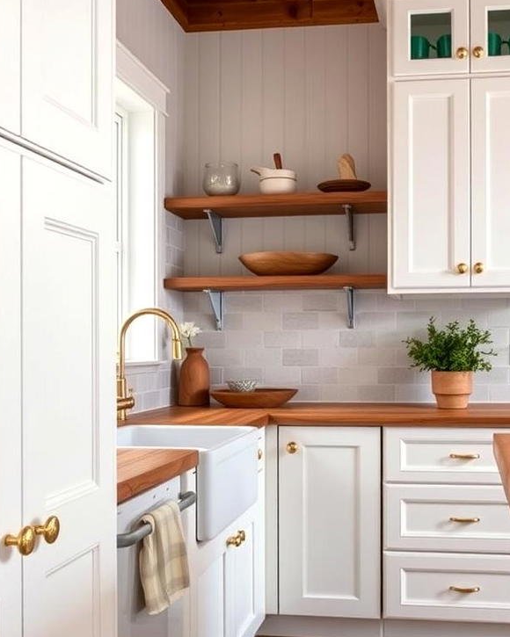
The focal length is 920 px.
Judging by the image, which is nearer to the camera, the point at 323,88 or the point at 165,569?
the point at 165,569

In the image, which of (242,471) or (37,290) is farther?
(242,471)

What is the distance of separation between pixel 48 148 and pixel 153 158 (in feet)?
8.31

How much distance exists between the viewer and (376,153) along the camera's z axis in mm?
4170

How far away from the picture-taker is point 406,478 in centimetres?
345

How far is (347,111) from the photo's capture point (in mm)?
4214

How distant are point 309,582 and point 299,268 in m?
1.32

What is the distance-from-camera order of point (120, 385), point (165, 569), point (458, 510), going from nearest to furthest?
point (165, 569) → point (120, 385) → point (458, 510)

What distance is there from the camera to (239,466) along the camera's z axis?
9.51ft

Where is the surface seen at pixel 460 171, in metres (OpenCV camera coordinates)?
(0.82, -0.59, 3.67)

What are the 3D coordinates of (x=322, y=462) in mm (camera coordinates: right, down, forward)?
(260, 557, 3529)

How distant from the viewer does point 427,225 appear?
3.69 meters

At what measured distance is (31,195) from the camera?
142cm

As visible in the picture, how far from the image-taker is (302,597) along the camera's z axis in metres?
3.54

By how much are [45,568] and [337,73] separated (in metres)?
3.25

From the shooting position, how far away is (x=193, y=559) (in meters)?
2.51

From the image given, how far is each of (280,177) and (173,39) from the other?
0.84 meters

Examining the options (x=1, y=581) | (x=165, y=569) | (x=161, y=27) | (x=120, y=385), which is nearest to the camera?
(x=1, y=581)

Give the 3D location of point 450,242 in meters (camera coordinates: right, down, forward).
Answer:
(0.78, -0.31, 3.67)

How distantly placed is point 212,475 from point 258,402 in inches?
50.9

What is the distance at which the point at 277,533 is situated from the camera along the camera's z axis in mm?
3563

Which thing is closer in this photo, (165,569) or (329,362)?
(165,569)

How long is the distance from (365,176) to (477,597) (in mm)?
1890
